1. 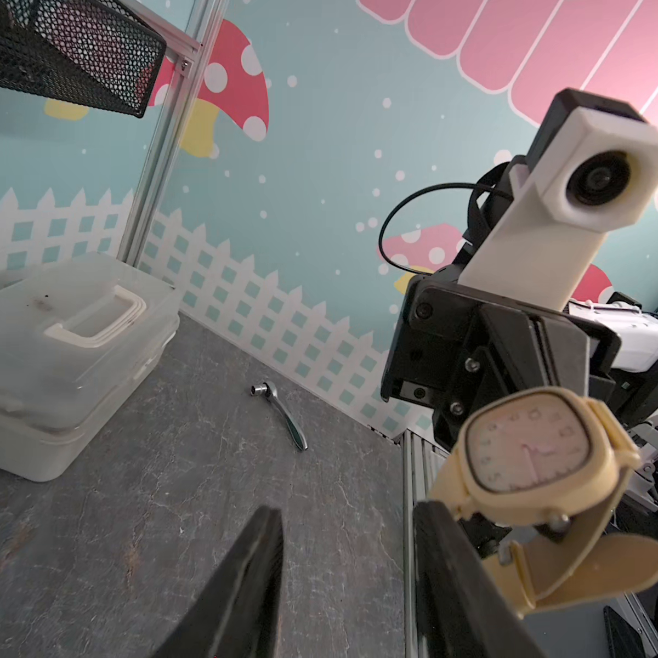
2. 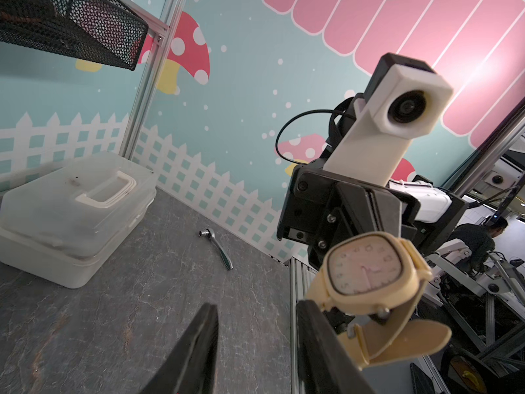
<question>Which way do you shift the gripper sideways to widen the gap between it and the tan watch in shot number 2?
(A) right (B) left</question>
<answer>B</answer>
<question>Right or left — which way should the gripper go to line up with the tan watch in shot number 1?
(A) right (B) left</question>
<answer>A</answer>
